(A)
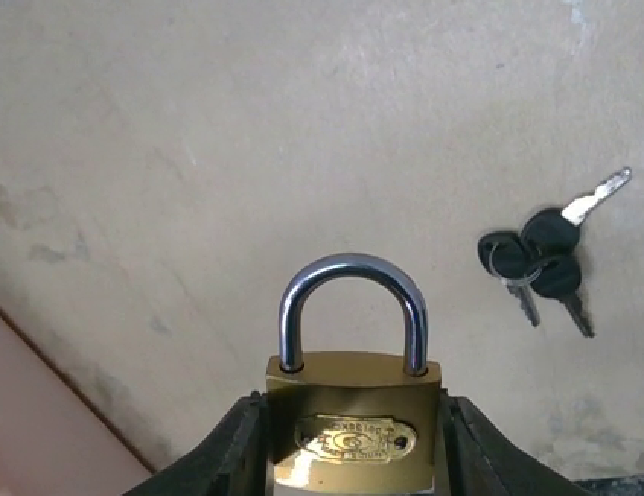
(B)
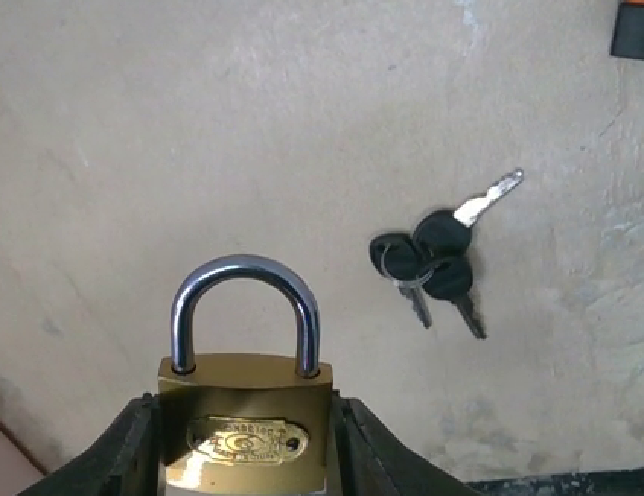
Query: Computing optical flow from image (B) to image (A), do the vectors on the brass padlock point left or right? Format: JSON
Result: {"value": "right"}
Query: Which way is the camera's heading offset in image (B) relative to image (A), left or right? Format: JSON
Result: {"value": "right"}
